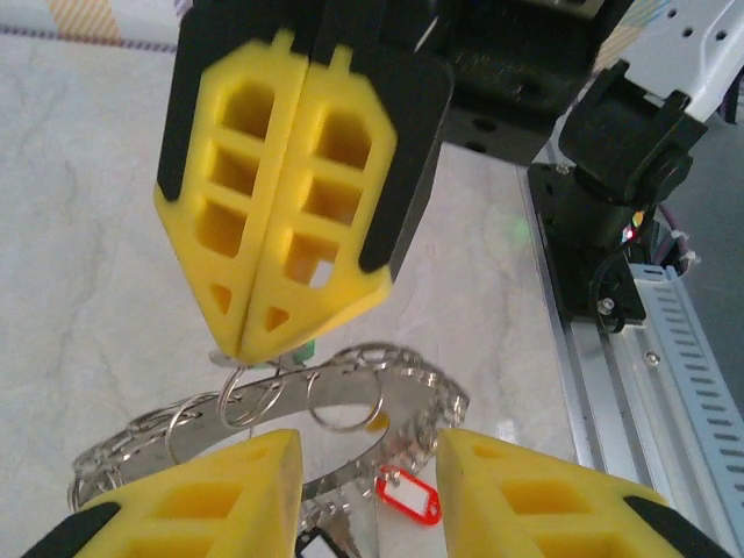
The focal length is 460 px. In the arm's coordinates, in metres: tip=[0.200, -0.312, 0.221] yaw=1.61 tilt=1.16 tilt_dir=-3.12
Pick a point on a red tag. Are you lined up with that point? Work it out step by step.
Red tag: pixel (408, 496)
Where the gripper would land, going straight down: below the picture
Offset right in the picture ≈ 0.037 m
Offset up in the picture ≈ 0.046 m
Picture right, in the arm's axes = (cos(yaw), sin(yaw)) = (cos(1.61), sin(1.61)) = (-0.039, 0.999)
Picture up, in the arm's axes = (-sin(yaw), cos(yaw)) = (-0.999, -0.039)
Move = offset right × picture right + offset up × picture up = 0.037 × (-0.039, 0.999) + 0.046 × (-0.999, -0.039) = (-0.047, 0.035) m
New position = tip + move = (0.200, -0.312) + (-0.047, 0.035) = (0.153, -0.277) m
Distance to move = √((-0.047)² + 0.035²) = 0.059 m
Lined up (within 0.02 m)? 0.059 ≥ 0.02, so no
